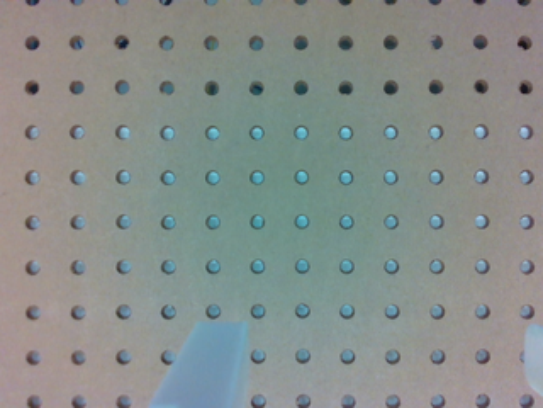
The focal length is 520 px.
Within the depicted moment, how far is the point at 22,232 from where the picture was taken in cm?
29.3

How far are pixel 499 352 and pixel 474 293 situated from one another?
0.04m

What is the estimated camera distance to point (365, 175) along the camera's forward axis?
292 mm

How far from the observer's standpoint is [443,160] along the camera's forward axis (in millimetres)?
292

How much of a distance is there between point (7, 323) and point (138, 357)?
7.5 cm

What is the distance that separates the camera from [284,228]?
29.2 cm

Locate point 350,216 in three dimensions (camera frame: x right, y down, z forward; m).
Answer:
(0.044, 0.008, 0.293)

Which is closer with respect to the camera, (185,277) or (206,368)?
(206,368)

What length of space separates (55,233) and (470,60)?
25.1 centimetres

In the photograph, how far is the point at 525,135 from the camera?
296mm

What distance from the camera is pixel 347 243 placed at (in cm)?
29.2

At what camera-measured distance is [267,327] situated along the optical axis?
0.29m

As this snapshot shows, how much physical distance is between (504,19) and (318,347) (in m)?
0.21

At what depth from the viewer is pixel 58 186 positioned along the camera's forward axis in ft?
0.96

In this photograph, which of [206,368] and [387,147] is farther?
[387,147]

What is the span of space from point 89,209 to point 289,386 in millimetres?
149

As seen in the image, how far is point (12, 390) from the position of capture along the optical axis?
11.53 inches

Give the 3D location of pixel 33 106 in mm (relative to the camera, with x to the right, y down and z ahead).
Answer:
(-134, -54, 293)

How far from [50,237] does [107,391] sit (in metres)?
0.09

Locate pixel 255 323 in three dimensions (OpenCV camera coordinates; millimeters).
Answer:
(-10, 68, 292)
